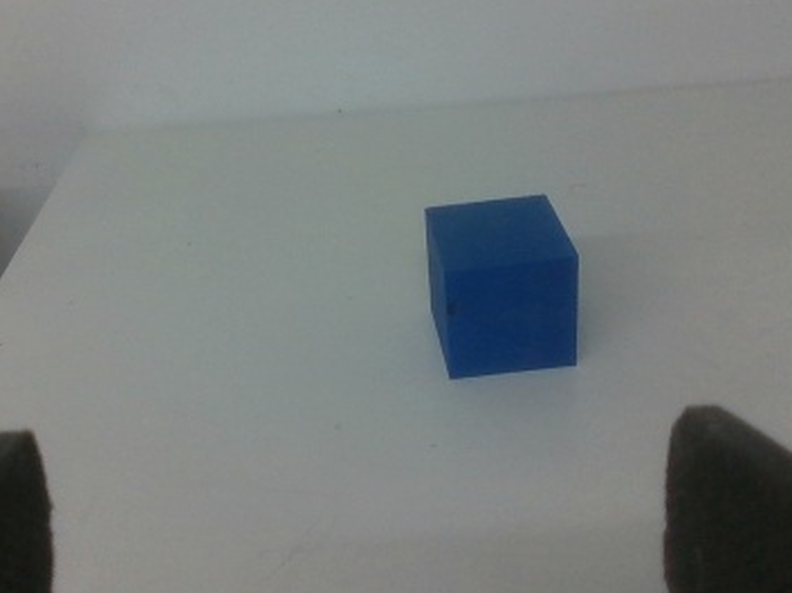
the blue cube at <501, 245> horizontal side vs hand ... right
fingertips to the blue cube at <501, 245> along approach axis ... 0.25 m
